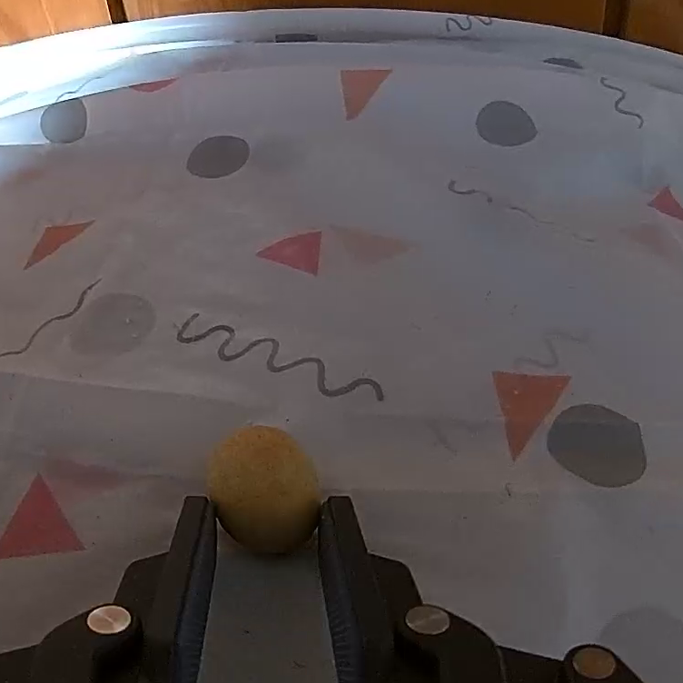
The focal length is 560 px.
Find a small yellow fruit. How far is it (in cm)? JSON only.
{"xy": [265, 489], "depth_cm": 11.6}
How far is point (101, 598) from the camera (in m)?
0.117
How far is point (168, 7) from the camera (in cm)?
36.9
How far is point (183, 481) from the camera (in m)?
0.138
